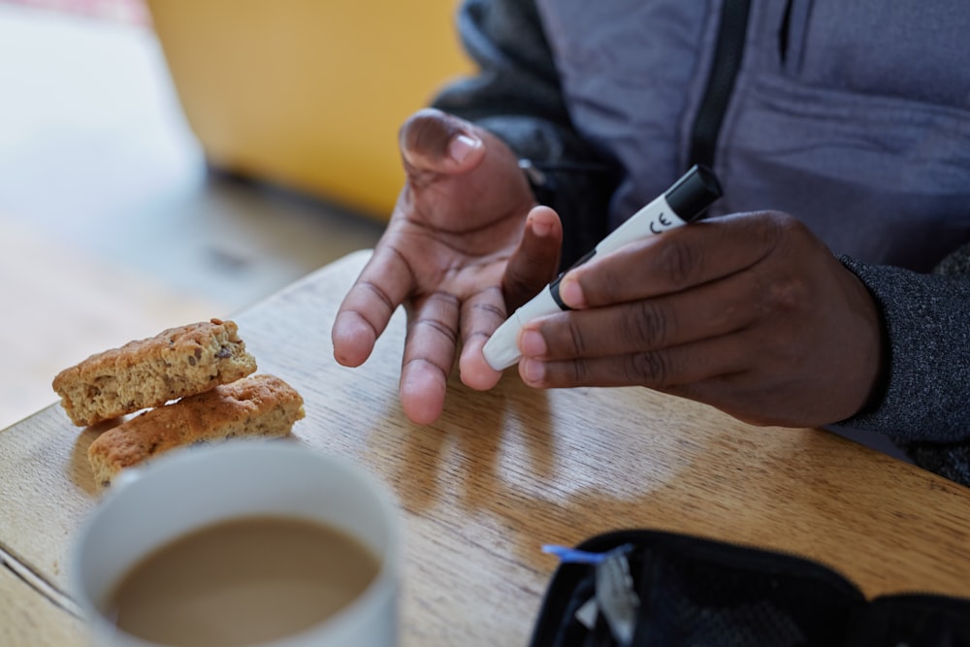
Prompt: How far is the white lancing device at column 630, row 231 from where the picture was taken? Measure in cm. Digits only.
Response: 43.0

Prompt: Length of the biscotti piece at column 198, row 423? Measure in cm. Digits only.
Response: 8.1

Prompt: Need the white lancing device at column 630, row 231's length. Measure in cm. Digits only.
Response: 10.3

